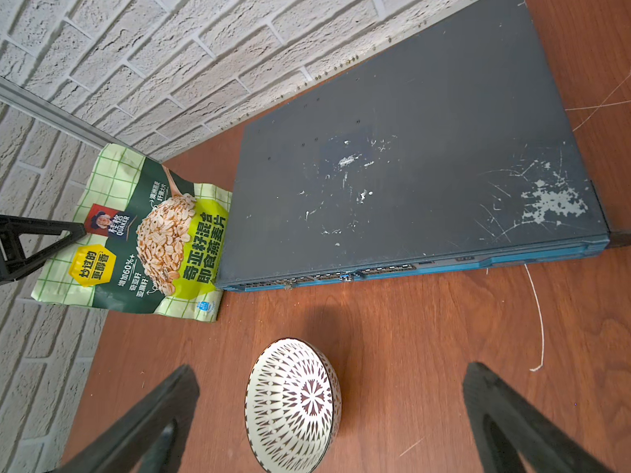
In this wrist-cam shot, is the white openwork breakfast bowl located at 293,395 on the left or the right side of the fingers?
=> left
teleop check: sideways distance from claw to the oat pouch located at 142,264? No need to be exact. Spell it out.
=> two hundred eighty-one millimetres to the left
Vertically, in the tool's frame, how far is it from the tool tip's line to the white openwork breakfast bowl located at 293,395? No need to be exact. Spell it out.
=> two hundred twenty millimetres down
From the fingertips, how far forward (along the gripper axis) is the white openwork breakfast bowl located at 293,395? No need to be exact. Spell it out.
=> one hundred forty-one millimetres
